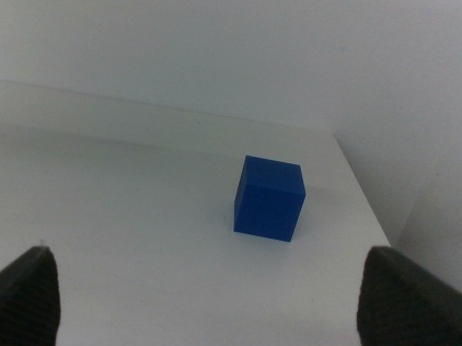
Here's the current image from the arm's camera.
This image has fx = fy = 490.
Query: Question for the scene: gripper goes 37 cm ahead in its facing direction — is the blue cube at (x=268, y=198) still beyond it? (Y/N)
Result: N
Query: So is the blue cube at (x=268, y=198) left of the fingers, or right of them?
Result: right
